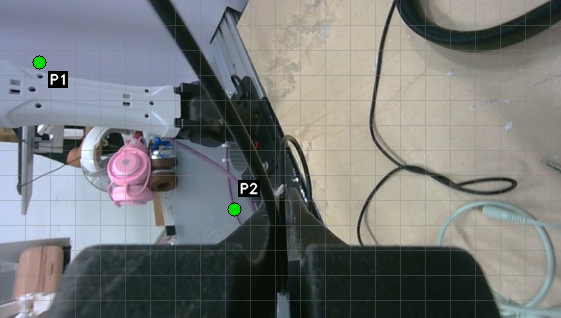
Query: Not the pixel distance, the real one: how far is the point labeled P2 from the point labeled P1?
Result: 0.505 m.
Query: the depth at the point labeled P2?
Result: 0.561 m.
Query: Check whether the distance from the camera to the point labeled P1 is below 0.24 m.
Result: No.
